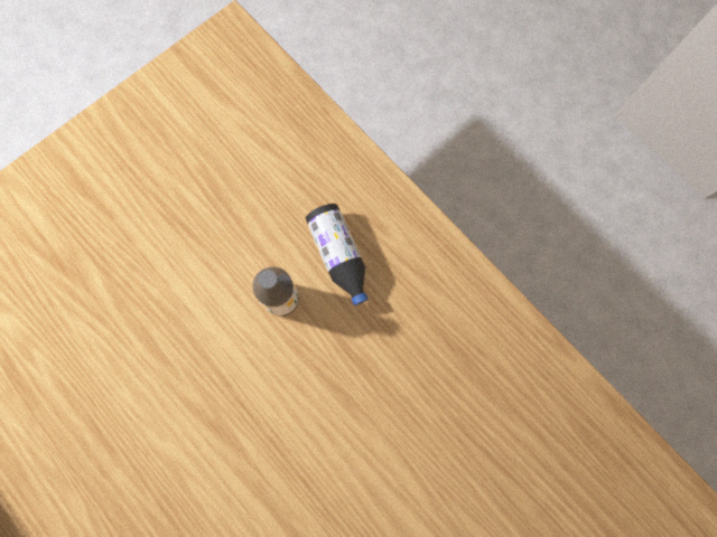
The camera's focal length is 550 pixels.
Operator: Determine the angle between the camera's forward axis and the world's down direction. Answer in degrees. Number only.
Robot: 13
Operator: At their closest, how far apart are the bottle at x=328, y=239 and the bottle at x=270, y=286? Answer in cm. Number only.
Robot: 6.8
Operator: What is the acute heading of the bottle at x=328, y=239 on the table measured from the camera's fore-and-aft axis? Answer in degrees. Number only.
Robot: 27
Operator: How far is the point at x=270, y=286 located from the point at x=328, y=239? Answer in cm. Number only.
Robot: 18.5
